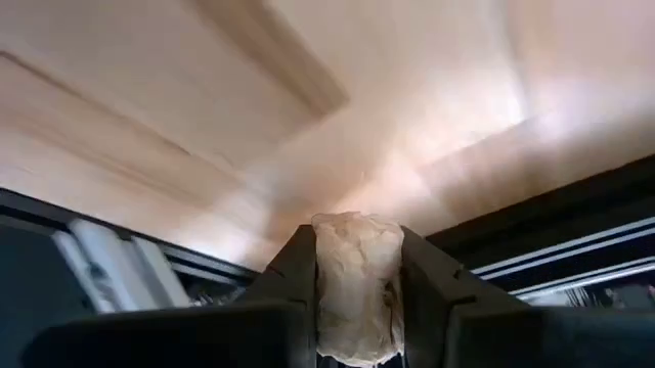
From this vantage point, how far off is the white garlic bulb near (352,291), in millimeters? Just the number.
83
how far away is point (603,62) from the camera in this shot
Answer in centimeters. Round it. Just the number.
9
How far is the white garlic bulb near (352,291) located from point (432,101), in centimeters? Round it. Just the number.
5
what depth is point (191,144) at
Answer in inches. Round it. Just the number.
4
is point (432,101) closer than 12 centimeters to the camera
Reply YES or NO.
YES
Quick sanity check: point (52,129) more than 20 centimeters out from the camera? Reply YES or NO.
NO
